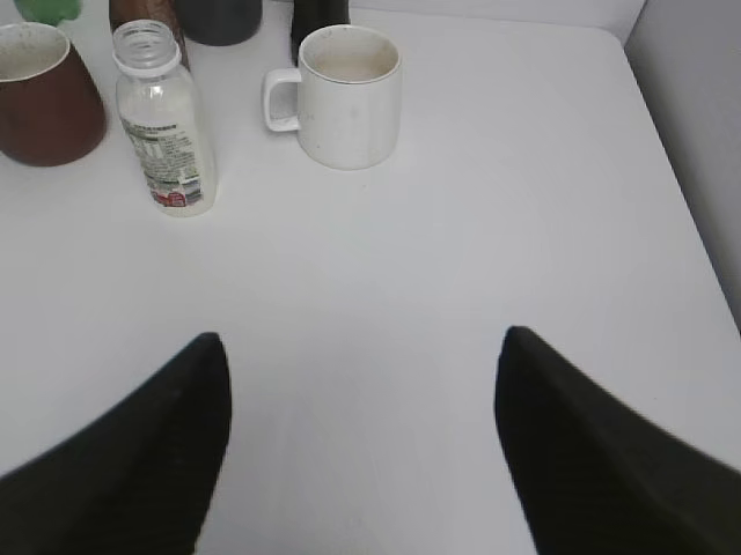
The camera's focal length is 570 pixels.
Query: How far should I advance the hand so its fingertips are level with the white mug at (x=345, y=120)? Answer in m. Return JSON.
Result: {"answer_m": 0.348}
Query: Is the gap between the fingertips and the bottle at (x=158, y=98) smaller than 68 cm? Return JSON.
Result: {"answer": true}
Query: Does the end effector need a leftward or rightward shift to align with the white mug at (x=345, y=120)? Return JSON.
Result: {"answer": "left"}
